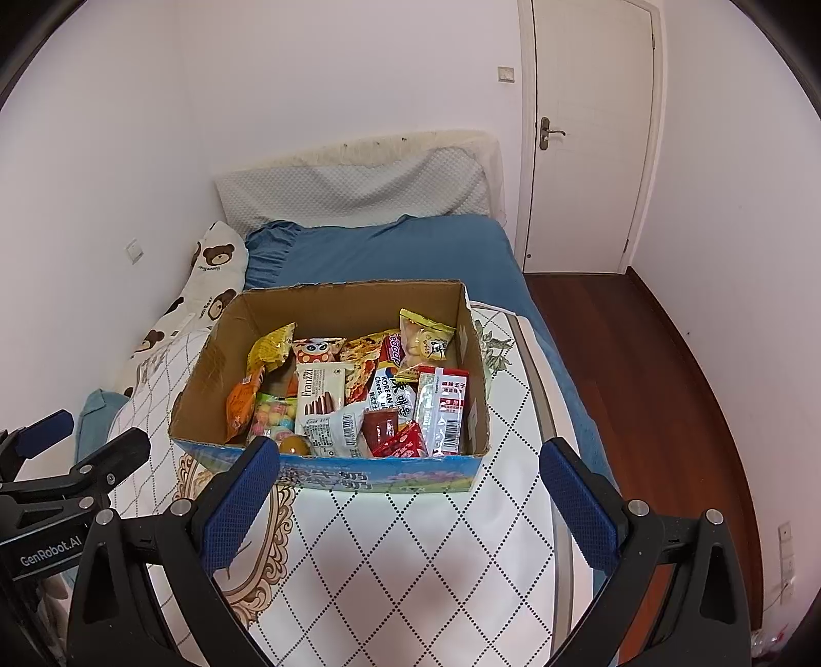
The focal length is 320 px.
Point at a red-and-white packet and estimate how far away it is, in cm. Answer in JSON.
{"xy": [444, 411], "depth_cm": 35.2}
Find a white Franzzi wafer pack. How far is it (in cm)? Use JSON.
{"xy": [318, 388], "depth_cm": 37.8}
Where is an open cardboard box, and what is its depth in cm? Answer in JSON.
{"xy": [211, 369], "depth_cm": 35.9}
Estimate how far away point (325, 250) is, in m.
1.373
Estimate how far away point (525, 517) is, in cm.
29.4
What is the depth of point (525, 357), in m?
0.448
